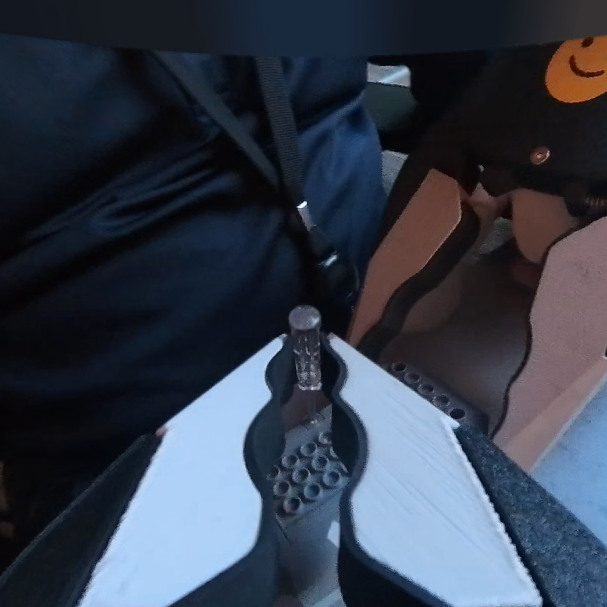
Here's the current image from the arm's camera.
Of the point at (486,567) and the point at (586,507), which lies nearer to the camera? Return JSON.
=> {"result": "point at (486,567)"}
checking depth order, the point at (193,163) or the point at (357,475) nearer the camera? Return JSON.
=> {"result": "point at (357,475)"}
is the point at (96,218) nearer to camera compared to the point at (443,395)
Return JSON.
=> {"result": false}
